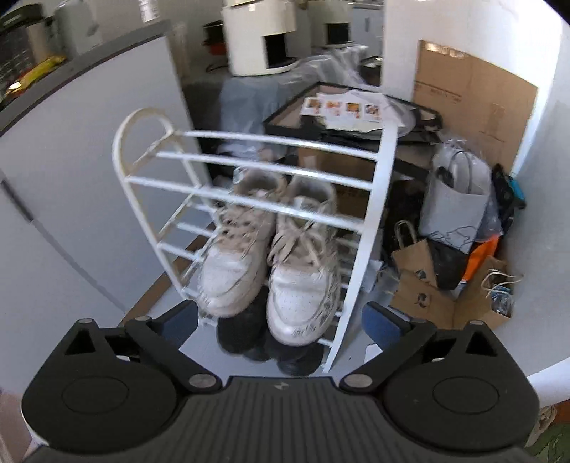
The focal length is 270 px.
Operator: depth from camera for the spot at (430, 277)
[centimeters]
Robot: 72.4 centimeters
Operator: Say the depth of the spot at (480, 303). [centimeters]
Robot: 55.7 centimeters
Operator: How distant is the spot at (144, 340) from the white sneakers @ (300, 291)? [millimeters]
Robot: 307 millimeters
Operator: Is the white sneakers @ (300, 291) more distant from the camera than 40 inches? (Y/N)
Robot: N
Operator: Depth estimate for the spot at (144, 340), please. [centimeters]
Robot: 7.0 centimeters
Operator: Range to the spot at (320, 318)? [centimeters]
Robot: 36.0 centimeters
